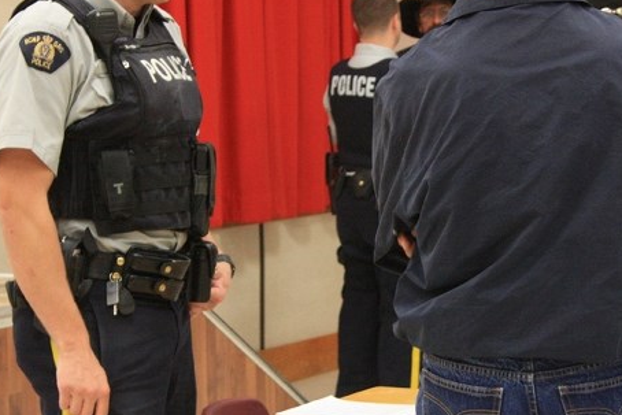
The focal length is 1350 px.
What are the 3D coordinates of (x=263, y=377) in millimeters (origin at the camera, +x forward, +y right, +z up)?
(4950, -172, -620)

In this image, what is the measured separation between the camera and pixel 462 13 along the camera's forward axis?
1639 mm

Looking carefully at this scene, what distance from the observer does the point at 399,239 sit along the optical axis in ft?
5.62

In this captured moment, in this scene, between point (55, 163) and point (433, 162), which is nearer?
point (433, 162)

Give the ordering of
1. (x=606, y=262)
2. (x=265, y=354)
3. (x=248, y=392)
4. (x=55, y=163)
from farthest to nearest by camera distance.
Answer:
(x=265, y=354)
(x=248, y=392)
(x=55, y=163)
(x=606, y=262)

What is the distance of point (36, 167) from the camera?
7.98 ft

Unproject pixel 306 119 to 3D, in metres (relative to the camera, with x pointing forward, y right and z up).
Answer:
(6.93, -0.02, 0.45)

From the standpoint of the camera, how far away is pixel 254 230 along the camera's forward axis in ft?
21.9

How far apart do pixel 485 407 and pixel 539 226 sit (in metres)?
0.23

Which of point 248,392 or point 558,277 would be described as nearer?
point 558,277

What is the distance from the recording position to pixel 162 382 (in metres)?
2.58

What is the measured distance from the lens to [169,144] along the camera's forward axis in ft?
8.58

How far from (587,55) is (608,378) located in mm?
385

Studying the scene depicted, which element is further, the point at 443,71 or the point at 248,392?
the point at 248,392

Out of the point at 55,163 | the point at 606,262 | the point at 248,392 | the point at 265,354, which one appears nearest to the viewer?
the point at 606,262

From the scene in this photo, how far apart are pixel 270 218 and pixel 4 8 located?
6.17 ft

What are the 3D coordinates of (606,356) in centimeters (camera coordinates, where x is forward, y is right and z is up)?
(156, 34, -17)

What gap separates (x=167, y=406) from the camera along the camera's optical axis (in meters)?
2.68

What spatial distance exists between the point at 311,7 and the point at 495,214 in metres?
5.47

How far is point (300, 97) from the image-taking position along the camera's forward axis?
6.88m

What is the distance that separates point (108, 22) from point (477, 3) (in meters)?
1.08

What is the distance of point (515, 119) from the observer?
5.11 ft

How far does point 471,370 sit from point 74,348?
3.35ft
